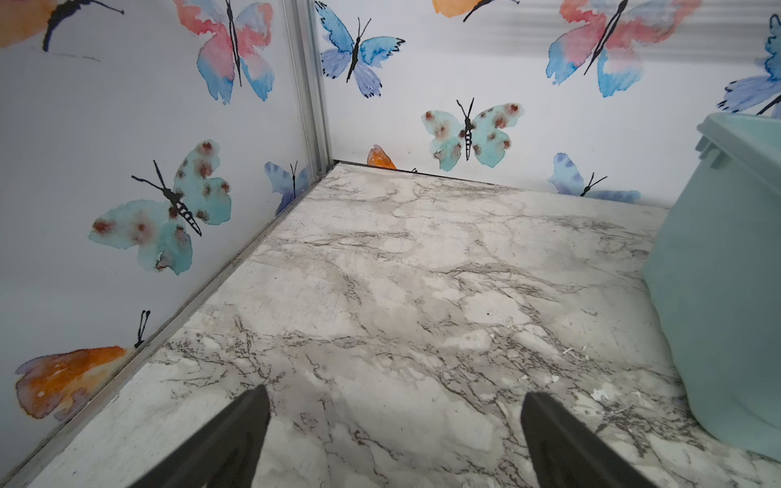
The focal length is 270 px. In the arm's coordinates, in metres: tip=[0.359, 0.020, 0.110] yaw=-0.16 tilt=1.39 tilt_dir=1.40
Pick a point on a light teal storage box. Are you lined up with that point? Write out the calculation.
Light teal storage box: at (712, 271)
Where the gripper would land, going straight down: below the picture
Gap right in the picture ≈ 0.215 m
Gap up in the picture ≈ 0.092 m
Picture right, in the arm's axes = (cos(yaw), sin(yaw)) = (cos(-0.16), sin(-0.16)) = (0.987, -0.159)
Picture up, in the arm's axes = (-sin(yaw), cos(yaw)) = (0.159, 0.987)
Move = gap right * picture right + gap up * picture up = 0.215 * (0.987, -0.159) + 0.092 * (0.159, 0.987) = (0.227, 0.057) m
New position = tip + move = (0.359, 0.020) + (0.227, 0.057) = (0.586, 0.077) m
Distance to move = sqrt(0.227^2 + 0.057^2) = 0.234 m
Lined up (within 0.02 m)? 0.234 >= 0.02, so no
